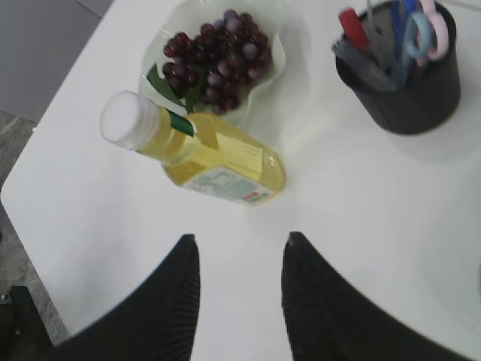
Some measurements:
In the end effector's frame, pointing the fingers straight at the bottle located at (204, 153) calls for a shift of 2.5 cm left and 4.0 cm down.
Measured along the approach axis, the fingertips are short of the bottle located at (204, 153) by 17.5 cm.
